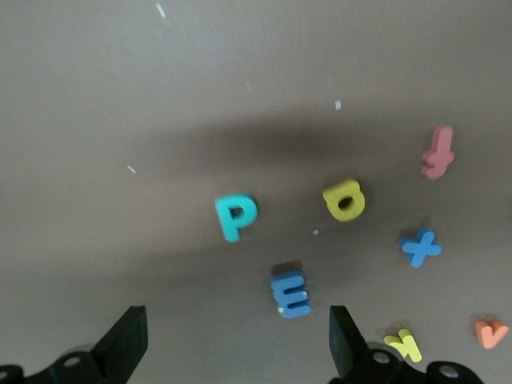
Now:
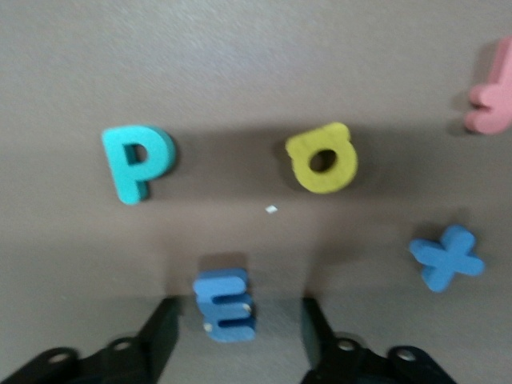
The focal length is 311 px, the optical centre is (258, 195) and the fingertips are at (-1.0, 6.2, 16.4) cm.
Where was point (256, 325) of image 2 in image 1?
[310, 304]
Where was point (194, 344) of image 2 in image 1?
[271, 322]
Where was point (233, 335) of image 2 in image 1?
[297, 312]
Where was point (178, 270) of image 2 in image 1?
[261, 275]
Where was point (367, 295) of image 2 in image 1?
[376, 276]
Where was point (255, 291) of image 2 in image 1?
[308, 282]
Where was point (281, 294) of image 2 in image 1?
[324, 282]
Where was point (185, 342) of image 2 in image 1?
[265, 321]
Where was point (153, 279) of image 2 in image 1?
[245, 284]
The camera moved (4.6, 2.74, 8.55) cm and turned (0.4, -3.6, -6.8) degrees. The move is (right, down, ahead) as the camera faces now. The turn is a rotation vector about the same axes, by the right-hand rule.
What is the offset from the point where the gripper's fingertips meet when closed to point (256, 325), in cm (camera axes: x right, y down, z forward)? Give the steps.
Same point in image 1: (310, 304)
Lens distortion: small
Corrected for the turn = (310, 304) rotated by (-0.4, 3.6, 6.8) degrees = (317, 314)
Disparity in x = 317 − 256 = 61 px
Pixels from centre = 317 − 258 = 59 px
Depth = (focal length × move right − pixels from centre × move ahead) ÷ disparity = (311 × 4.6 − 59 × 8.55) ÷ 61 = (1430.6 − 504.45) ÷ 61 = 926.15 ÷ 61 = 15.2 cm
Right of the camera = (x − centre x) × depth ÷ focal length = (256 − 258) × 15.2 ÷ 311 = -0.1 cm
Down from the camera = (y − centre y) × depth ÷ focal length = (325 − 195) × 15.2 ÷ 311 = 6.4 cm
Offset = (right, down, depth) − fingertips = (-0.1, 6.4, 15.2) − (-1.0, 6.2, 16.4) = (0.9, 0.2, -1.2) cm
Between the fingers? yes
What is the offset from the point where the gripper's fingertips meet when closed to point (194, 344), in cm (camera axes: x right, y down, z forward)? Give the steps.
Same point in image 1: (271, 322)
Lens distortion: small
Corrected for the turn = (271, 322) rotated by (-0.4, 3.6, 6.8) degrees = (275, 327)
Disparity in x = 275 − 194 = 81 px
Pixels from centre = 275 − 258 = 17 px
Depth = (focal length × move right − pixels from centre × move ahead) ÷ disparity = (311 × 4.6 − 17 × 8.55) ÷ 81 = (1430.6 − 145.35) ÷ 81 = 1285.25 ÷ 81 = 15.9 cm
Right of the camera = (x − centre x) × depth ÷ focal length = (194 − 258) × 15.9 ÷ 311 = -3.3 cm
Down from the camera = (y − centre y) × depth ÷ focal length = (344 − 195) × 15.9 ÷ 311 = 7.6 cm
Offset = (right, down, depth) − fingertips = (-3.3, 7.6, 15.9) − (-1.0, 6.2, 16.4) = (-2.3, 1.4, -0.5) cm
Between the fingers? maybe
